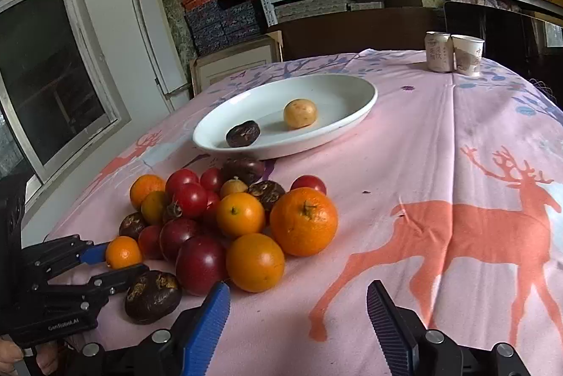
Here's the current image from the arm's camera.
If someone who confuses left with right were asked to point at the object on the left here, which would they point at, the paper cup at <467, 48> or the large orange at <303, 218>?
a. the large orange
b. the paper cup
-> b
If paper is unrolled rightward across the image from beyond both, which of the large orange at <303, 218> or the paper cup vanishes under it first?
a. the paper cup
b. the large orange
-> b
